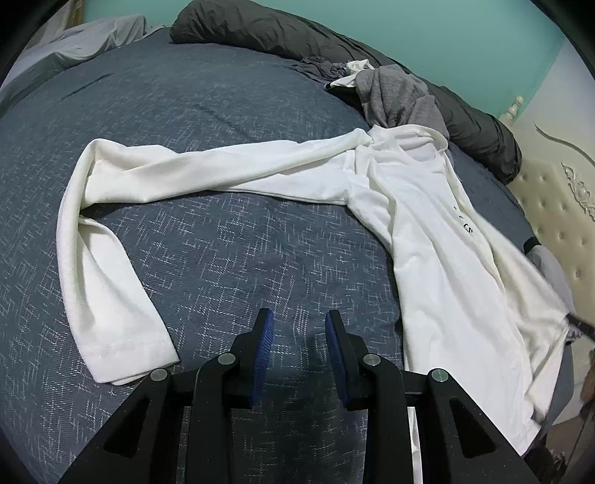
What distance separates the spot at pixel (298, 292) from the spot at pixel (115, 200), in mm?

My estimate is 164 millimetres.

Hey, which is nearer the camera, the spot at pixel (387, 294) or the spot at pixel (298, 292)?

Closer: the spot at pixel (298, 292)

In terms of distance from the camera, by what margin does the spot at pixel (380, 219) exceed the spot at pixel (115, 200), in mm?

The gap is 97 millimetres.

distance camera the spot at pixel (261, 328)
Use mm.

Depth: 103 millimetres.

